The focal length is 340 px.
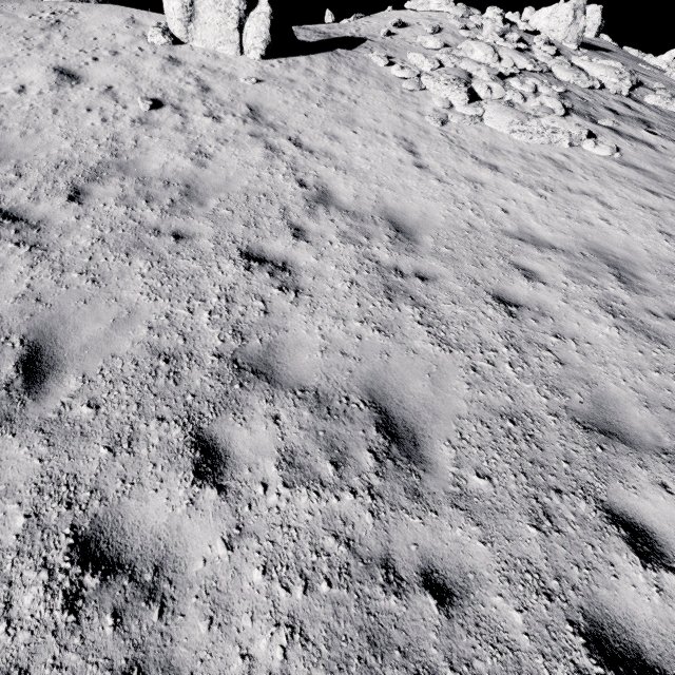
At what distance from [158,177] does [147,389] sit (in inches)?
202

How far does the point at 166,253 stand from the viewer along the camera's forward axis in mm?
5355

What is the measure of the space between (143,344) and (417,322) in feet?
11.9

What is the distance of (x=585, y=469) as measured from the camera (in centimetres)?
359

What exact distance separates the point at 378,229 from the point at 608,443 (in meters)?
4.72

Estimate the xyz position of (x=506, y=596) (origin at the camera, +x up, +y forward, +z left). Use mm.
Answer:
(-2117, 2760, -1384)

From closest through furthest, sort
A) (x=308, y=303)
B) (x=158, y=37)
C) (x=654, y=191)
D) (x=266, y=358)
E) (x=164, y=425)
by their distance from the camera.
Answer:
(x=164, y=425), (x=266, y=358), (x=308, y=303), (x=654, y=191), (x=158, y=37)

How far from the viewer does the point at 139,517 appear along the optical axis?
115 inches

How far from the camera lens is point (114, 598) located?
2547mm

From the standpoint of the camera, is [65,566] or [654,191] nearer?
[65,566]

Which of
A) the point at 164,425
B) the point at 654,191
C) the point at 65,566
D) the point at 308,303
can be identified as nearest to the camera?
the point at 65,566

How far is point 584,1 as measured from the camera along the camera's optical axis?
20.2 metres

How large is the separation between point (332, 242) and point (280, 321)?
6.83 feet

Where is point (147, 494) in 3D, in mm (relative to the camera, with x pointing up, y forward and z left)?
(-1415, 3049, 1720)

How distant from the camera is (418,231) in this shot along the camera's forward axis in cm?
649

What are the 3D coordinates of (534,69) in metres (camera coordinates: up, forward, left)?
(11.13, 13.99, -8.15)

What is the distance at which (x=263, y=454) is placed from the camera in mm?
3387

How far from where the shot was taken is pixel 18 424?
132 inches

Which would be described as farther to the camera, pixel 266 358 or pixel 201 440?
pixel 266 358

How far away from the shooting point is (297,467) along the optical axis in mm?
3318

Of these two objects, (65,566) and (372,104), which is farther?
(372,104)

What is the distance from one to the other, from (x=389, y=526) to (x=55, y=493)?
2.98 metres

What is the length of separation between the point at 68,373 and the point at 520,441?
5.12m
